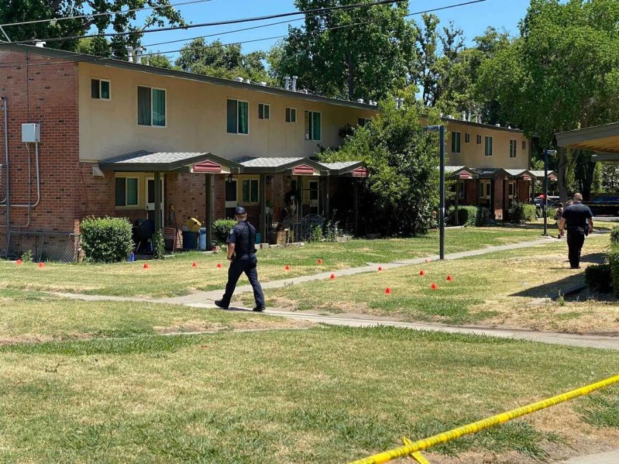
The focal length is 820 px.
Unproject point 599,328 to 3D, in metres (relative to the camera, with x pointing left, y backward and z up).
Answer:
(-4.35, -12.34, -1.44)

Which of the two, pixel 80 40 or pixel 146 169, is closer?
pixel 146 169

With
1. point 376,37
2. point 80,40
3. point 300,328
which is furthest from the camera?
point 376,37

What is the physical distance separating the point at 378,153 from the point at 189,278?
1557 cm

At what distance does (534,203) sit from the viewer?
52.8m

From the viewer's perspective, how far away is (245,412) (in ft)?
22.4

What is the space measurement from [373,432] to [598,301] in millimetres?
8944

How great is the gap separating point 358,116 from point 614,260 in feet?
82.9

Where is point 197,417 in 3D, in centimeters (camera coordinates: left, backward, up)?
(90, -664, -149)

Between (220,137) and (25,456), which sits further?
(220,137)

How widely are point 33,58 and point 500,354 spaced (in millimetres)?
18121

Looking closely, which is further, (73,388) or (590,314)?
(590,314)

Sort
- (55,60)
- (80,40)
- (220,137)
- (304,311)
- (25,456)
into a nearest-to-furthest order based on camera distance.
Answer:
(25,456) < (304,311) < (55,60) < (220,137) < (80,40)

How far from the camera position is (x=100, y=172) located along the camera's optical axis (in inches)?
923

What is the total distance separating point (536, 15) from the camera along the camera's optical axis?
44562 mm

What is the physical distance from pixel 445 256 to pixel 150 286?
471 inches

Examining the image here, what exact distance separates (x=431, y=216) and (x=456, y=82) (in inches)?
1616

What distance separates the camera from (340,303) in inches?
600

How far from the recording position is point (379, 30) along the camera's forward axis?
57.9 metres

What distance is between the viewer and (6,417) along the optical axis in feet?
21.2

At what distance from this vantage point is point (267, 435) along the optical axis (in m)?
6.21

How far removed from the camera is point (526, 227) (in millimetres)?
43500

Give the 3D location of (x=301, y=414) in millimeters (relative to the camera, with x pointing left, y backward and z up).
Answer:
(67, -6832, -1509)
